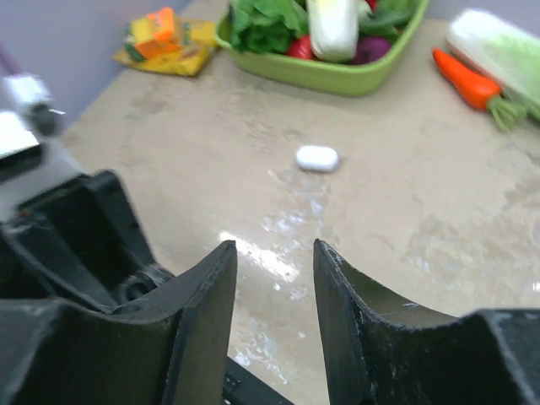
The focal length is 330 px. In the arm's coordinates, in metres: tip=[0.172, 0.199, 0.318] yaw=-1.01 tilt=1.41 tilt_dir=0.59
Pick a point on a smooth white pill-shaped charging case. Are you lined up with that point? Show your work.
Smooth white pill-shaped charging case: pixel (314, 158)
Going straight down, the gripper lands at: (326, 345)
Error right in the picture ≈ 0.006 m (as if seen from straight overhead; perspective puts the point's pixel left of the landing spot)
Error up in the picture ≈ 0.265 m
Picture right, in the arm's axes = (cos(yaw), sin(yaw)) = (cos(-1.01), sin(-1.01)) = (0.532, -0.847)
Picture up, in the arm's axes = (-sin(yaw), cos(yaw)) = (0.847, 0.532)
Move = error right · picture right + error up · picture up = 0.006 · (0.532, -0.847) + 0.265 · (0.847, 0.532) = (0.228, 0.136) m
Target = tip + move = (0.172, 0.199) + (0.228, 0.136) = (0.400, 0.335) m
Length of the move = √(0.228² + 0.136²) = 0.265 m
Lined up (within 0.02 m)? 0.265 ≥ 0.02, so no
